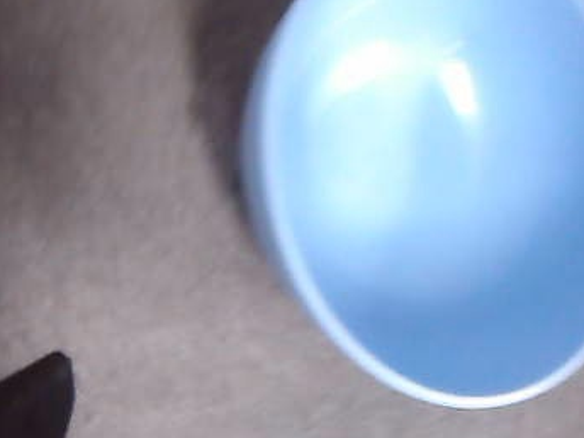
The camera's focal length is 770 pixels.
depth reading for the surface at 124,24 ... 225 mm
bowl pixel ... 459,158
